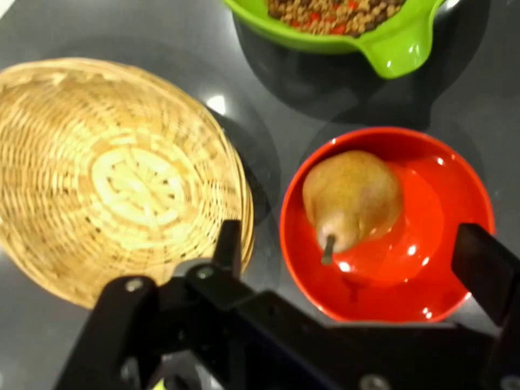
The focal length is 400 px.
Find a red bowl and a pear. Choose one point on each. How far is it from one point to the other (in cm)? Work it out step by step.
Red bowl: at (388, 282), depth ≈ 30.9 cm
Pear: at (352, 186), depth ≈ 23.9 cm
Gap across the image ≈ 8.4 cm
Depth gap = 30.9 - 23.9 = 7.0 cm
Straight-line distance = √(gap across the image² + depth gap²) = √(8.4² + 7.0²) = 10.9 cm
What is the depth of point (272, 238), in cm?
33.4
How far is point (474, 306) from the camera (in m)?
0.314
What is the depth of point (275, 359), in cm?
8.3
